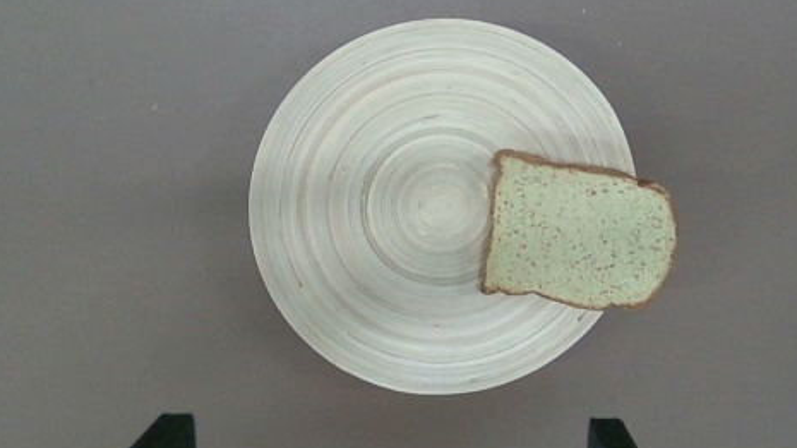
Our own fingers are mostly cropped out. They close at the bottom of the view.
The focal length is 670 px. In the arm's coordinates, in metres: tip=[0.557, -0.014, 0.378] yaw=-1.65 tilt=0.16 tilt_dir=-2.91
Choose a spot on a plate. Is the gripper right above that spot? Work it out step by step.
Plate: at (372, 167)
Where the gripper would land: (401, 148)
Error right in the picture ≈ -0.023 m
Error up in the picture ≈ -0.014 m
Picture right, in the arm's axes = (cos(yaw), sin(yaw)) = (cos(-1.65), sin(-1.65)) = (-0.079, -0.997)
Picture up, in the arm's axes = (-sin(yaw), cos(yaw)) = (0.997, -0.079)
Move = error right · picture right + error up · picture up = -0.023 · (-0.079, -0.997) + (-0.014) · (0.997, -0.079) = (-0.012, 0.024) m
Goal = tip + move = (0.557, -0.014) + (-0.012, 0.024) = (0.545, 0.010) m
Length of the move = √((-0.012)² + 0.024²) = 0.027 m
Lined up (within 0.02 m)? 0.027 ≥ 0.02, so no
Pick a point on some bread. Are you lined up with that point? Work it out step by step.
Bread: at (581, 236)
Where the gripper would land: (401, 148)
Error right in the picture ≈ 0.136 m
Error up in the picture ≈ -0.064 m
Picture right, in the arm's axes = (cos(yaw), sin(yaw)) = (cos(-1.65), sin(-1.65)) = (-0.079, -0.997)
Picture up, in the arm's axes = (-sin(yaw), cos(yaw)) = (0.997, -0.079)
Move = error right · picture right + error up · picture up = 0.136 · (-0.079, -0.997) + (-0.064) · (0.997, -0.079) = (-0.075, -0.131) m
Goal = tip + move = (0.557, -0.014) + (-0.075, -0.131) = (0.482, -0.145) m
Length of the move = √((-0.075)² + (-0.131)²) = 0.151 m
Lined up (within 0.02 m)? 0.151 ≥ 0.02, so no
